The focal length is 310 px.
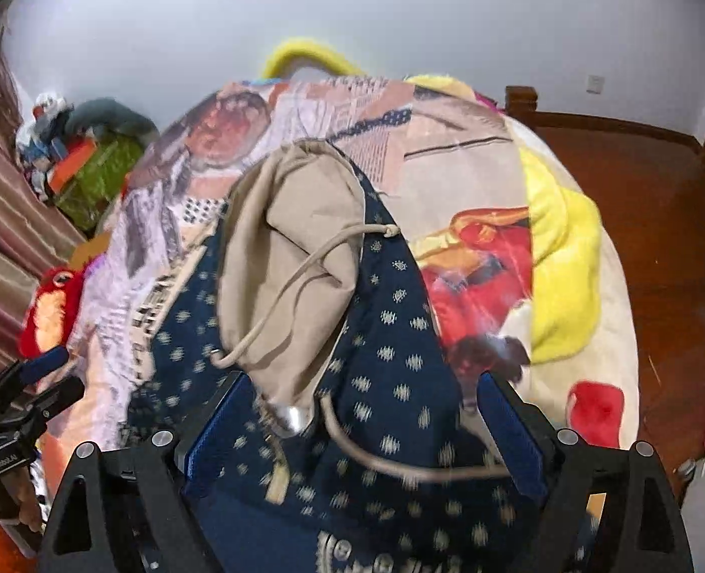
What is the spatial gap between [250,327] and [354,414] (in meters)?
0.104

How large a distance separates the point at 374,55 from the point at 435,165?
1028 millimetres

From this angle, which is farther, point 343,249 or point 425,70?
point 425,70

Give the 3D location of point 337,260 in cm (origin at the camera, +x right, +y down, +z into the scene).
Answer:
(-1.0, -1.8, 21.6)

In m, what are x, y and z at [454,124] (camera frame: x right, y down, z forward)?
(0.122, -0.197, 0.322)

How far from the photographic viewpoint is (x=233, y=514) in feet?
0.599

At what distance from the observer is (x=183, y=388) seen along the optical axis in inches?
8.63

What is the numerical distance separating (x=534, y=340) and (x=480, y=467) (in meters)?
0.117

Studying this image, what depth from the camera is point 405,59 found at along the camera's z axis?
96.6 centimetres

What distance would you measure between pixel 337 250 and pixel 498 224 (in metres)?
0.143

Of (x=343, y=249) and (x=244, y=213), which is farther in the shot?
(x=244, y=213)

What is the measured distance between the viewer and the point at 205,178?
0.443 metres

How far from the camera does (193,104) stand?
3.774 ft

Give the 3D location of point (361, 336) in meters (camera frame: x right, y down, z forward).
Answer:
(0.006, 0.035, 0.212)

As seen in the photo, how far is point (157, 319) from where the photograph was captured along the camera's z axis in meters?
0.275

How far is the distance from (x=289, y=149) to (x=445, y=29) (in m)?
1.047

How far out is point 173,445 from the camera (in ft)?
0.208

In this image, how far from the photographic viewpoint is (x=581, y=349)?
22.7cm

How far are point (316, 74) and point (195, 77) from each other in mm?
566

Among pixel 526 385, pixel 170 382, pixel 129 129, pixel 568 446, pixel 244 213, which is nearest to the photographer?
pixel 568 446

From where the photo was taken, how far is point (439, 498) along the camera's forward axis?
14.2 centimetres

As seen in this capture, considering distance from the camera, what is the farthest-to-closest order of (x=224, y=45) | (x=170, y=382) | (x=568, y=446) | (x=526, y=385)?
1. (x=224, y=45)
2. (x=170, y=382)
3. (x=526, y=385)
4. (x=568, y=446)

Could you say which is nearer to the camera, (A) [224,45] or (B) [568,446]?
(B) [568,446]
